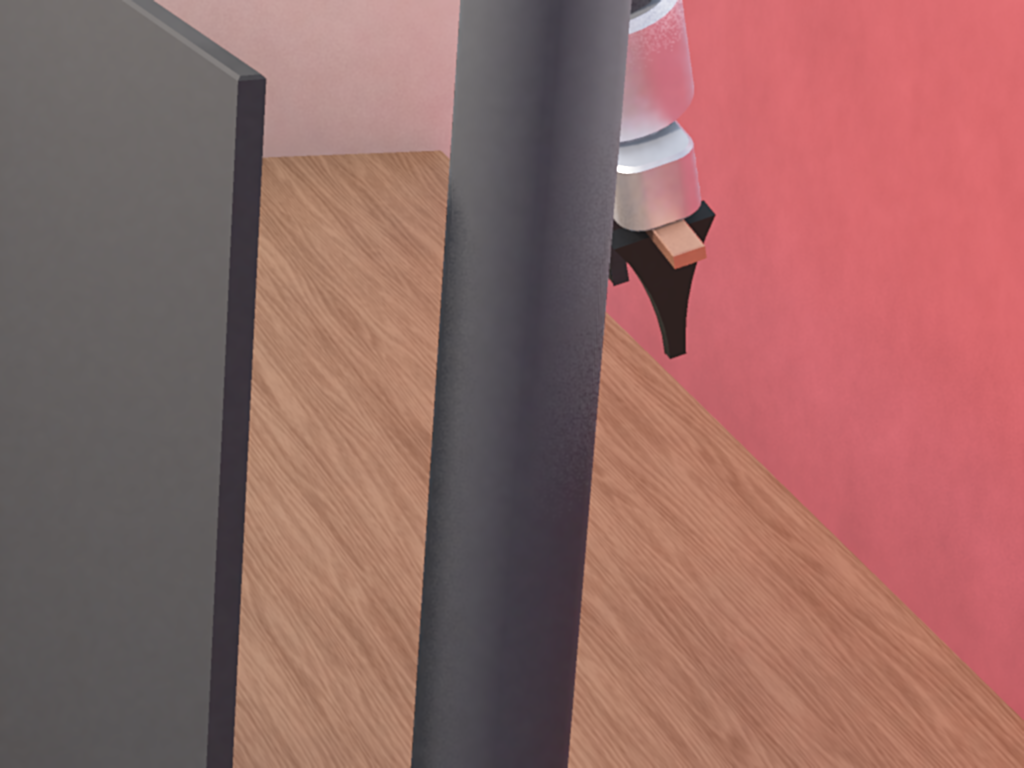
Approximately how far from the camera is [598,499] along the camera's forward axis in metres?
1.841

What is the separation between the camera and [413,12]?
2.313 m

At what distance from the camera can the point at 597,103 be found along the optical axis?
942 mm

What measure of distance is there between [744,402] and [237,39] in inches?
15.35

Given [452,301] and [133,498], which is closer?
[452,301]

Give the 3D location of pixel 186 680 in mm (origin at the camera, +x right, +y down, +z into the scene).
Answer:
(-90, 82, 1017)

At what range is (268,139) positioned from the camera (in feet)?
7.583

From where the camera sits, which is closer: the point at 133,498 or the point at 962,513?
the point at 133,498

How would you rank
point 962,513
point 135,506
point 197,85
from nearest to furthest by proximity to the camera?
point 197,85, point 135,506, point 962,513

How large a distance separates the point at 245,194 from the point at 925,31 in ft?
3.393

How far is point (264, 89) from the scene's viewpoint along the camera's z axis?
3.100ft

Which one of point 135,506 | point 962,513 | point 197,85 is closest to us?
point 197,85

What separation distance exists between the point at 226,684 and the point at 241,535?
44 millimetres

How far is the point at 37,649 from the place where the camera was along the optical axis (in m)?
1.120

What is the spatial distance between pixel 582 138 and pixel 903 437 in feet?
3.513

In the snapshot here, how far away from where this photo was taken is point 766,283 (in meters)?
2.153

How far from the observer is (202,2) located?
2263mm

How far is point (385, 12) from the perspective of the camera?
7.567ft

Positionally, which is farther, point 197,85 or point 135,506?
point 135,506

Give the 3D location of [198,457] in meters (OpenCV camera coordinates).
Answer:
(-0.084, 0.020, 0.991)

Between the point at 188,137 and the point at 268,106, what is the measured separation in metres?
1.336

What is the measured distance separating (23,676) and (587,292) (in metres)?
0.266

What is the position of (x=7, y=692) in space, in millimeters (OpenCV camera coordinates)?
(-157, 96, 1149)
